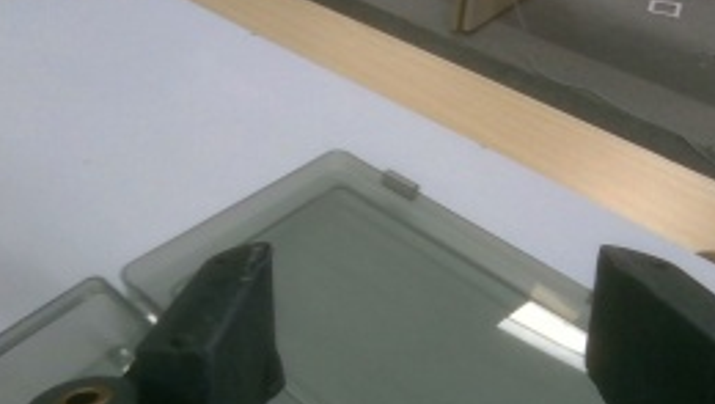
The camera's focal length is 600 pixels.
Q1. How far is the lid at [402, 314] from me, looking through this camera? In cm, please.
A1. About 26.6 cm.

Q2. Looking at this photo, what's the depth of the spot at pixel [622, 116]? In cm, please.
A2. About 144.4 cm.

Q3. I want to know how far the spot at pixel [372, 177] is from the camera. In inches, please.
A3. About 13.1 in.

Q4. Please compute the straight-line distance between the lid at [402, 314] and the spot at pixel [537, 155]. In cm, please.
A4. About 17.1 cm.

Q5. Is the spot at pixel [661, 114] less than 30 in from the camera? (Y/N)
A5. N.

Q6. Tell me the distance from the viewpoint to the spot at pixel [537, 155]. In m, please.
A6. About 0.382 m.

